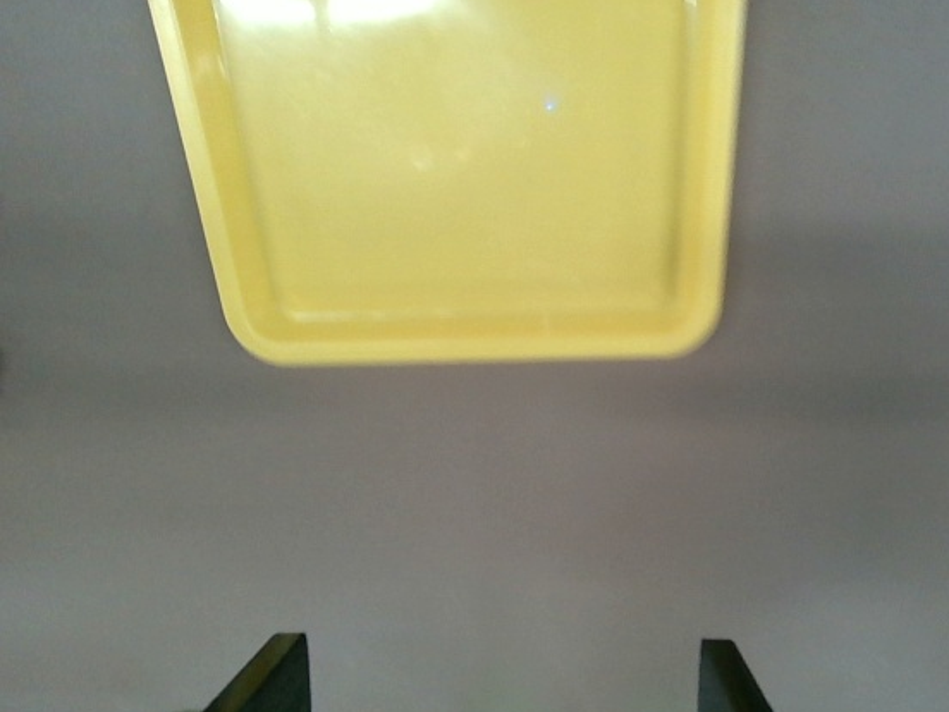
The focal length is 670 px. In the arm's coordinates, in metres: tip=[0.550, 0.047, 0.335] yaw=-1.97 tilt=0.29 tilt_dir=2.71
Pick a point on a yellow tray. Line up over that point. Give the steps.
Yellow tray: pixel (437, 174)
Spot straight below the gripper: (538, 303)
Offset right in the image ~ -0.065 m
Offset up in the image ~ 0.089 m
Image right, in the arm's axes = (cos(yaw), sin(yaw)) = (cos(-1.97), sin(-1.97)) = (-0.389, -0.921)
Image up, in the arm's axes = (-sin(yaw), cos(yaw)) = (0.921, -0.389)
Move = offset right * image right + offset up * image up = -0.065 * (-0.389, -0.921) + 0.089 * (0.921, -0.389) = (0.107, 0.025) m
New position = tip + move = (0.550, 0.047) + (0.107, 0.025) = (0.657, 0.072) m
Length of the move = sqrt(0.107**2 + 0.025**2) = 0.110 m
Lined up already (within 0.02 m)? 0.110 >= 0.02, so no
